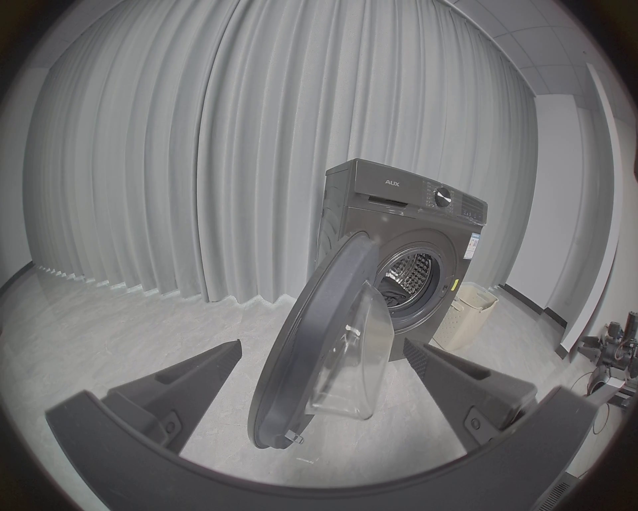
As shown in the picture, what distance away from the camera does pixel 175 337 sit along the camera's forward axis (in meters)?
0.704

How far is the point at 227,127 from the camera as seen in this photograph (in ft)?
2.272

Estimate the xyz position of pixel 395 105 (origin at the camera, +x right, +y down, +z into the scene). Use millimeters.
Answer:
(444, -856, 736)

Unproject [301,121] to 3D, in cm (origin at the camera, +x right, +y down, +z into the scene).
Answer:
(-8.6, -69.5, 75.9)

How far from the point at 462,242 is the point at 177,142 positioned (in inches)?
54.53

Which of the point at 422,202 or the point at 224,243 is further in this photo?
the point at 224,243

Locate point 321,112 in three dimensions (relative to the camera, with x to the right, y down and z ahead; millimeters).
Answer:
(15, -721, 717)

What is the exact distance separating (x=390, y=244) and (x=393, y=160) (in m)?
0.714

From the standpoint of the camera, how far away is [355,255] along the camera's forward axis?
212 millimetres

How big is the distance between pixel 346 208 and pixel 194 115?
3.004 ft

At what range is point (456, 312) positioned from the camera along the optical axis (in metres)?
0.781

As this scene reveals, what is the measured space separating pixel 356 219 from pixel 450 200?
1.032 ft

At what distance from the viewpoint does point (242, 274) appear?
3.326ft

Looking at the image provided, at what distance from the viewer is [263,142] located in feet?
2.511

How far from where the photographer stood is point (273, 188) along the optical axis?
2.748ft

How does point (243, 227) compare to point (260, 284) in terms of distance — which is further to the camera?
point (260, 284)

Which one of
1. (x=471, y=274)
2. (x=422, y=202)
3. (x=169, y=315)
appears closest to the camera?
(x=422, y=202)

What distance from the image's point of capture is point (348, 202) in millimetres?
433

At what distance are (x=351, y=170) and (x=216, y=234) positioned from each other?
2.766ft

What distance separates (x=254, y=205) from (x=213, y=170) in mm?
295

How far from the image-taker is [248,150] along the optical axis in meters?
0.768

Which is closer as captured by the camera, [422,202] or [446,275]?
[422,202]

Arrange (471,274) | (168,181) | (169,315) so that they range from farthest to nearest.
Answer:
(471,274) > (169,315) > (168,181)
